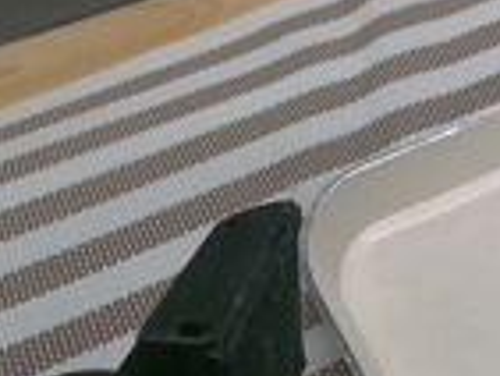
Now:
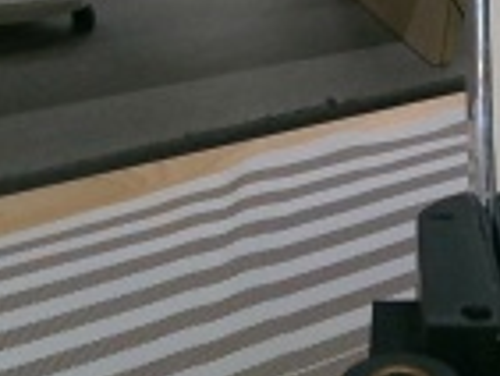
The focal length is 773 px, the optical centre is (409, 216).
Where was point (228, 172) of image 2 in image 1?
out of view
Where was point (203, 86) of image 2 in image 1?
out of view
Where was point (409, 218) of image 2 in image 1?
out of view
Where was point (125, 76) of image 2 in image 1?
out of view
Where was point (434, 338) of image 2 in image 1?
on the gripper
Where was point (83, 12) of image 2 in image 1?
out of view
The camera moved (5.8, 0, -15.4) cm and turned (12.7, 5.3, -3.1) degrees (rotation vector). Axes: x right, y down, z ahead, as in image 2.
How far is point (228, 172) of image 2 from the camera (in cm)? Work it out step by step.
In image 1: out of view, so can't triangulate
Depth by eye ≈ 46.1 cm
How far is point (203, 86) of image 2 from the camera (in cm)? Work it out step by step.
In image 1: out of view, so can't triangulate
Depth by eye ≈ 164.5 cm
